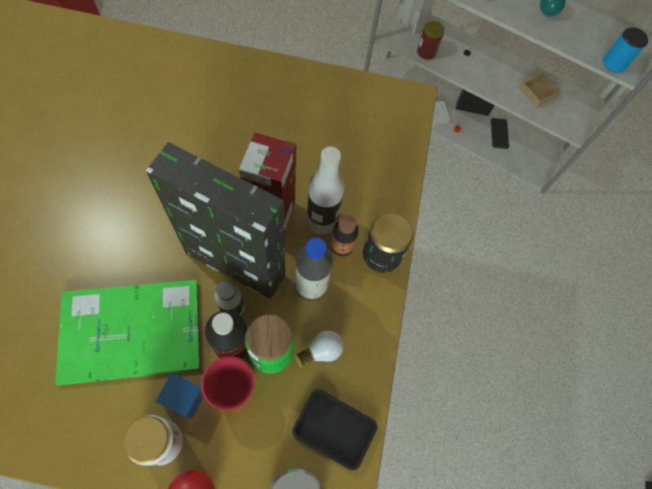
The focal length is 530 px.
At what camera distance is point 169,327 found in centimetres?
90.5

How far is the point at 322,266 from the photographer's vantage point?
2.696ft

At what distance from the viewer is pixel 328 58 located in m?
2.33

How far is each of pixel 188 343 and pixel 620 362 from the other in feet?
5.38

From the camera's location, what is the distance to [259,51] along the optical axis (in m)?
1.16

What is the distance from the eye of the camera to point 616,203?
2.14 metres

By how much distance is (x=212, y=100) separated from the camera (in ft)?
3.63

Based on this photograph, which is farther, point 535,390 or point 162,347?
point 535,390

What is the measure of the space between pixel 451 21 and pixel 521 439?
182.8 centimetres

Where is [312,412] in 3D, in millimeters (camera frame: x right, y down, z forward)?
(-22, 278, 875)

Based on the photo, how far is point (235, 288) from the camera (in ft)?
2.77

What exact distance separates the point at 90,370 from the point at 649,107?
2.48 metres

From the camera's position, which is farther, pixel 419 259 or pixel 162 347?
pixel 419 259

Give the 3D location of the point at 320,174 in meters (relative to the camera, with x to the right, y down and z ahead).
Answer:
(-0.008, -0.112, 0.839)

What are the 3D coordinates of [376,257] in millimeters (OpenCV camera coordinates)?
(88, 24, 926)

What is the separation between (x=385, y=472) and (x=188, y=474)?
1071mm

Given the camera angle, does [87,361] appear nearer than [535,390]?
Yes

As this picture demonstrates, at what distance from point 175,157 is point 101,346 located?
1.249 feet

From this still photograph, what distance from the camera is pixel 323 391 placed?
0.88 meters

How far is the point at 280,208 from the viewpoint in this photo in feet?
2.28

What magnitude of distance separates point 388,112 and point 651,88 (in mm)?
1888
